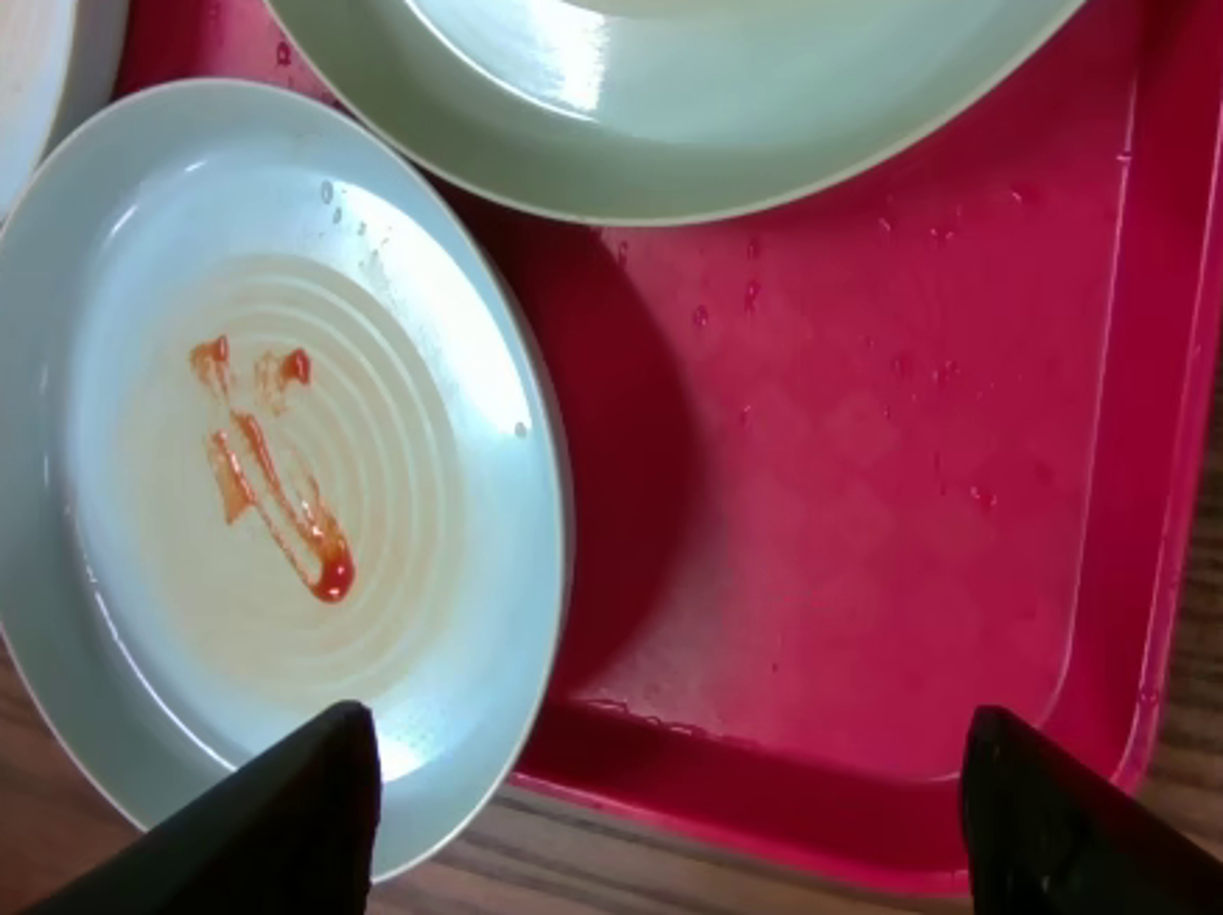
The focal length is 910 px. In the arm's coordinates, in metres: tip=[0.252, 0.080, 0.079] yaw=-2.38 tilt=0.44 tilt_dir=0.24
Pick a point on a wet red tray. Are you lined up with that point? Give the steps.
Wet red tray: pixel (885, 373)
Spot straight below the gripper: (844, 505)
Gap right in the picture ~ 0.006 m
Gap up in the picture ~ 0.026 m
Picture right, in the arm's axes = (cos(yaw), sin(yaw)) = (cos(-2.38), sin(-2.38)) = (-0.724, -0.690)
Picture up, in the arm's axes = (-sin(yaw), cos(yaw)) = (0.690, -0.724)
Move = gap right * picture right + gap up * picture up = 0.006 * (-0.724, -0.690) + 0.026 * (0.690, -0.724) = (0.014, -0.023) m
Target = tip + move = (0.252, 0.080) + (0.014, -0.023) = (0.266, 0.057) m
Length of the move = sqrt(0.014**2 + (-0.023)**2) = 0.027 m
Lined up (within 0.02 m)? 0.027 >= 0.02, so no
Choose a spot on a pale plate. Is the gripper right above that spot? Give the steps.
Pale plate: pixel (219, 219)
Spot straight below the gripper: (844, 505)
Gap right in the picture ~ -0.149 m
Gap up in the picture ~ 0.052 m
Picture right, in the arm's axes = (cos(yaw), sin(yaw)) = (cos(-2.38), sin(-2.38)) = (-0.724, -0.690)
Picture up, in the arm's axes = (-sin(yaw), cos(yaw)) = (0.690, -0.724)
Move = gap right * picture right + gap up * picture up = -0.149 * (-0.724, -0.690) + 0.052 * (0.690, -0.724) = (0.144, 0.065) m
Target = tip + move = (0.252, 0.080) + (0.144, 0.065) = (0.396, 0.145) m
Length of the move = sqrt(0.144**2 + 0.065**2) = 0.158 m
Lined up (within 0.02 m)? 0.158 >= 0.02, so no
